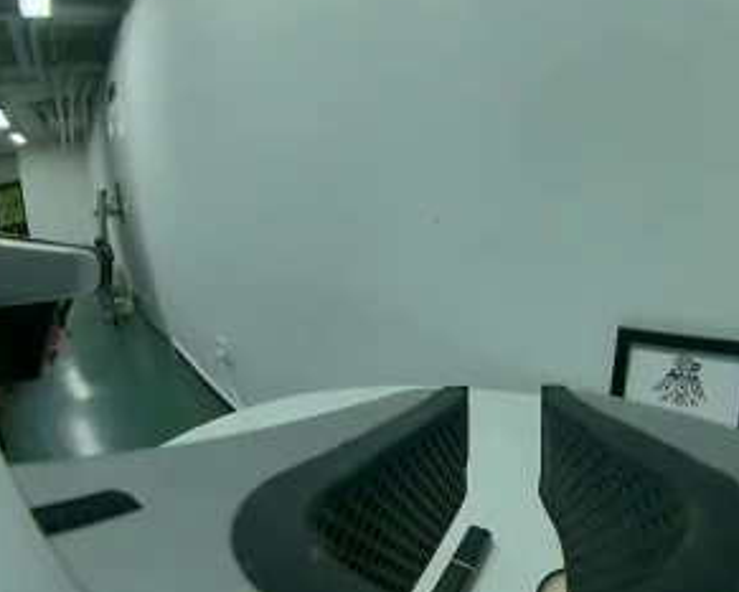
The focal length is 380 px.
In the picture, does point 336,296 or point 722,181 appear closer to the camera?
point 722,181

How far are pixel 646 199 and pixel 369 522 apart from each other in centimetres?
36.5

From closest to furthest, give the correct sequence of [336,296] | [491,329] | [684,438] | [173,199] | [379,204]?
[684,438] → [491,329] → [379,204] → [336,296] → [173,199]

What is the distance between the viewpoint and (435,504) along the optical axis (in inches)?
3.96

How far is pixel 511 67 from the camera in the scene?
0.35 meters

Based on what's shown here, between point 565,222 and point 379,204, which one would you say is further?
point 379,204

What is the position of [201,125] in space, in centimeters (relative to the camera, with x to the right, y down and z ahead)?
(-53.6, -48.4, 112.3)

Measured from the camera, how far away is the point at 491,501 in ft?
1.13

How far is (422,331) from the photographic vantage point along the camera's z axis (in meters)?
0.62

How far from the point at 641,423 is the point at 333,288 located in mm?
719

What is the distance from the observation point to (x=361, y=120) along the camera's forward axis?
0.57m

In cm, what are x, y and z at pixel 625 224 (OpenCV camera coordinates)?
(25.3, -6.3, 32.1)

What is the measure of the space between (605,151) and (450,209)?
22.4 cm

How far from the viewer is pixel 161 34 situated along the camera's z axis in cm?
134.1

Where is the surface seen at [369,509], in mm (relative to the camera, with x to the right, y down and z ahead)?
(-2, 45, 82)

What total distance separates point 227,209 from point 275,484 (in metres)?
1.13

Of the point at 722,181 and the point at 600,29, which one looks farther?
the point at 600,29

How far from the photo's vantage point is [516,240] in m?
0.43

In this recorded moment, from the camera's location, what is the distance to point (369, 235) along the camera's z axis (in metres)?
0.64

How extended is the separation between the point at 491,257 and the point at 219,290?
1118 millimetres

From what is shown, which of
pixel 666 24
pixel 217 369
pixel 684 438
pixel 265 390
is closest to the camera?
pixel 684 438

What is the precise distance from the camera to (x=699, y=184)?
0.821 ft

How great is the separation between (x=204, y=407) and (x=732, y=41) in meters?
2.55
